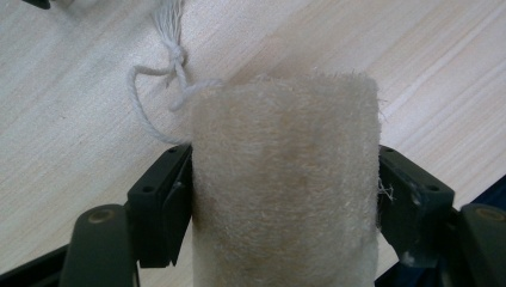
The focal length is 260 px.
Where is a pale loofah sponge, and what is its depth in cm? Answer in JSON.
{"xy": [287, 132], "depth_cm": 6.3}
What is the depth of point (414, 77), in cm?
12.8
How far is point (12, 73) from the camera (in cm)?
9.9
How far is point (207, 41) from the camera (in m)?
0.108
